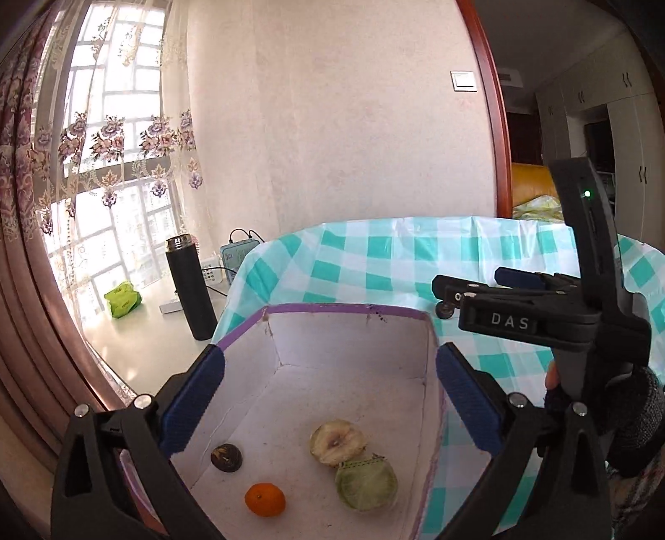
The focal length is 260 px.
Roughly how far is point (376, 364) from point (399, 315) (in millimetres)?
91

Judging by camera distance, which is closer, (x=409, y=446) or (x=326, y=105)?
(x=409, y=446)

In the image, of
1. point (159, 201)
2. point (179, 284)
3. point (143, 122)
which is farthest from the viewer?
point (159, 201)

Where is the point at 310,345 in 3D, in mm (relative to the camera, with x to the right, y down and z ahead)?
(-34, 116, 385)

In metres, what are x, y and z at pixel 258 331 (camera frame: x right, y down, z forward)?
(-0.108, 0.090, 0.361)

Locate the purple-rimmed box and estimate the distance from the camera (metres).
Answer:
[332, 310], 0.358 metres

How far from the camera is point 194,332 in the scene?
1.560 feet

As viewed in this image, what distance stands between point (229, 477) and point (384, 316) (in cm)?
29.2

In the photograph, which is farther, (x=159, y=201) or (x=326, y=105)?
(x=159, y=201)

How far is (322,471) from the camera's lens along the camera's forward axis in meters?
0.227

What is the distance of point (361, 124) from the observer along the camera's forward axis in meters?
0.880

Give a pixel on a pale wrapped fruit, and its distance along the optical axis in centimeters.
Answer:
(338, 443), 23.3 centimeters

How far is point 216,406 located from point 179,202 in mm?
1063

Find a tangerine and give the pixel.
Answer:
(265, 499)

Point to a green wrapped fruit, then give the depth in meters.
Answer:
(366,483), 0.177 meters

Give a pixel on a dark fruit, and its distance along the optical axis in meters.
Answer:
(226,458), 0.225 meters

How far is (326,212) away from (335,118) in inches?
15.76

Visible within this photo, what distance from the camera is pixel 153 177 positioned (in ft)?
2.634

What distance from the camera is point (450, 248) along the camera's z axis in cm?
56.3

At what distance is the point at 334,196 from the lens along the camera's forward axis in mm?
1039

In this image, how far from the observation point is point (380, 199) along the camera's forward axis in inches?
38.38

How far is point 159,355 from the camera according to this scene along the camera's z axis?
427mm
